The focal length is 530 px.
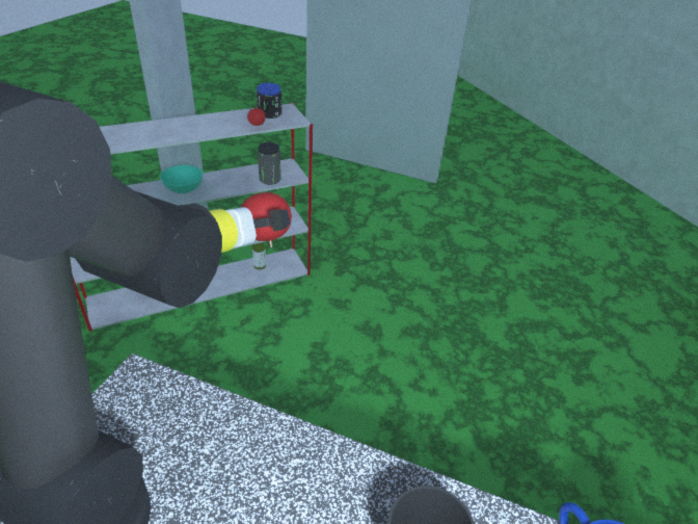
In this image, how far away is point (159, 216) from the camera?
0.548 m

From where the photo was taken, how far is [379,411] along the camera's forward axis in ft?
5.961

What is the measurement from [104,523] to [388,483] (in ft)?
1.063

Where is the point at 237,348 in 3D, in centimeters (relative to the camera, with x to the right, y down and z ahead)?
(-41.9, 32.6, 199.6)

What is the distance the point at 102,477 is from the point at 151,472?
161 millimetres

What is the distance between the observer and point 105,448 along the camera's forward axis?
0.518 m

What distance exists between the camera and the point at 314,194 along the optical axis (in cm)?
285.3

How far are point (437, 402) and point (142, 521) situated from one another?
4.574 ft

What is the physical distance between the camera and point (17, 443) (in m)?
0.455

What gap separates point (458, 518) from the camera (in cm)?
54.4

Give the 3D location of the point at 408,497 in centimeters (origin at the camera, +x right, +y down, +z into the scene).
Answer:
(6.3, 24.5, 54.7)

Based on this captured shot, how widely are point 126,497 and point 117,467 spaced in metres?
0.054

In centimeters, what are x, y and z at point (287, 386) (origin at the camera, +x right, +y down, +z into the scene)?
(-21.8, 44.0, 187.6)

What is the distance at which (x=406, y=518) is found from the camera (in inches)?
22.37

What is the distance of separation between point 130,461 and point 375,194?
2.443 m

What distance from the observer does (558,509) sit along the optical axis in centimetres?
158.0

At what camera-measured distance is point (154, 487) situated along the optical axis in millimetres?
647

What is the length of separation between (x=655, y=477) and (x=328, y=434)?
58.14 inches
